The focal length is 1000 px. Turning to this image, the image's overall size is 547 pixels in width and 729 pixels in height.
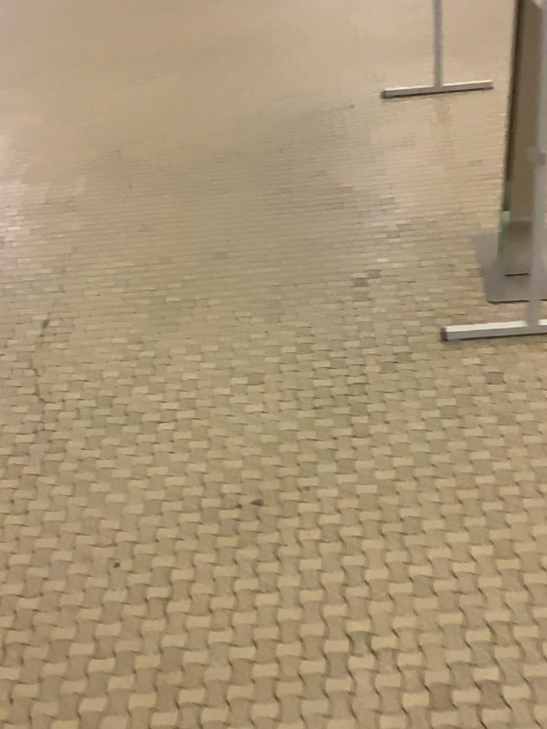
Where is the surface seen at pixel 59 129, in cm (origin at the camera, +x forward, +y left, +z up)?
(401, 84, 92)

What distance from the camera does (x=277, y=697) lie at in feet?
5.20

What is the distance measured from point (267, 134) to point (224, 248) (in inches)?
35.9

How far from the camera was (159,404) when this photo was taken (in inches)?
91.5

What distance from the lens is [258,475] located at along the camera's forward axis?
6.76ft

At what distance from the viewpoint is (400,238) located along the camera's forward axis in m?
2.89

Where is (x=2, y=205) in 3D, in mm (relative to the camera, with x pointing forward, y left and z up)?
(3416, 903, 531)

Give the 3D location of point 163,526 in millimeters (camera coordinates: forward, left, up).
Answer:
(1963, 214, -318)

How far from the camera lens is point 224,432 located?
2200mm

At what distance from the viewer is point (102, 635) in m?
1.74

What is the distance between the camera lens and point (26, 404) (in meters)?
2.38

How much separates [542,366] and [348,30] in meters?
3.00

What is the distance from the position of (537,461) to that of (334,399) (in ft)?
1.60

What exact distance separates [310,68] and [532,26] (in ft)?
6.84

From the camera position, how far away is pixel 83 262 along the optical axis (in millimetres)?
2989

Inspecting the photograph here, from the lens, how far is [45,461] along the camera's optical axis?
2191 mm

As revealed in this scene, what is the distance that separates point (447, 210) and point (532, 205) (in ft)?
2.02

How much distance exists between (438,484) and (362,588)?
31 cm
